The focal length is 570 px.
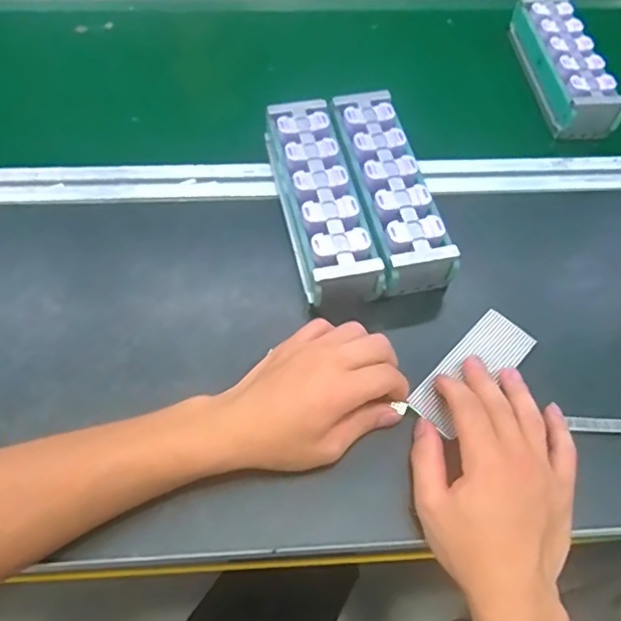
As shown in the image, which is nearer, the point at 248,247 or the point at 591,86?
the point at 248,247

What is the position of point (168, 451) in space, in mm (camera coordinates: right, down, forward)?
(-84, 84, 338)

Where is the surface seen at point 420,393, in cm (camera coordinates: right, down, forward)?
(7.9, 5.9, 40.8)

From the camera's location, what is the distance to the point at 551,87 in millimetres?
582

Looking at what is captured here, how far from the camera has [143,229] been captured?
486 mm

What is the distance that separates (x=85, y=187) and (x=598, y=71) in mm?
510

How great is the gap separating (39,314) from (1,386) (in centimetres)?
6.1

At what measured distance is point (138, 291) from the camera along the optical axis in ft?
1.494

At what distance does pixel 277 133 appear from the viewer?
489mm

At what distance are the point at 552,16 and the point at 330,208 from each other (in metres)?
0.384

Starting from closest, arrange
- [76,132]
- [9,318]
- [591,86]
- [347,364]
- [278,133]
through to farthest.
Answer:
[347,364]
[9,318]
[278,133]
[591,86]
[76,132]

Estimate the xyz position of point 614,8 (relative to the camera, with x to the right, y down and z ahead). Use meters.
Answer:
(0.383, -0.381, 0.719)

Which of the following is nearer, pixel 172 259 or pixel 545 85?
pixel 172 259

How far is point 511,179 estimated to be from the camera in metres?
0.544

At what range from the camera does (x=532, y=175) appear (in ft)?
1.786

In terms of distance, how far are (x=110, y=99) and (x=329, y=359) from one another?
748mm

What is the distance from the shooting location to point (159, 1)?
748 mm

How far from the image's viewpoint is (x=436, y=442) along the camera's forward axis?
0.380 metres

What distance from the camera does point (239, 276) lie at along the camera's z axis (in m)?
0.464

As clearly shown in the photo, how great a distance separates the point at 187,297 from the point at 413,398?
19.3 cm

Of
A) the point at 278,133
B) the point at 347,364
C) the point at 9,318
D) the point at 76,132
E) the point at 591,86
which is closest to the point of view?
the point at 347,364

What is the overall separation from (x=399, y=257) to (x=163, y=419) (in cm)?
20.5

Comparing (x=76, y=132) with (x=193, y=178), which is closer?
(x=193, y=178)
